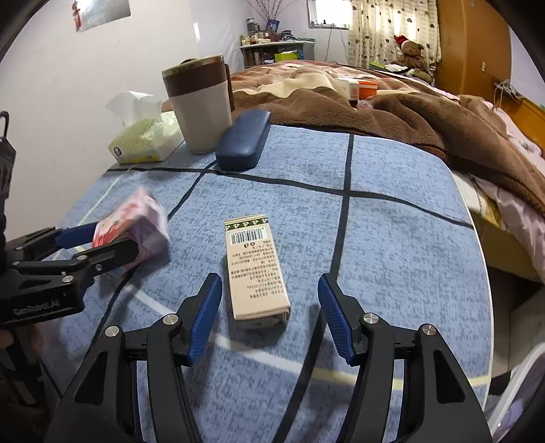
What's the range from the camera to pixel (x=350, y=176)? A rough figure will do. Looks like 201 mm.
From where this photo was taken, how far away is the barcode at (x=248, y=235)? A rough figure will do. 131 mm.
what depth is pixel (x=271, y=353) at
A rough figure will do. Roughly 108 mm from the viewpoint.
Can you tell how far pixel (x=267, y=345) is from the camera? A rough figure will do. Estimated at 112 mm.
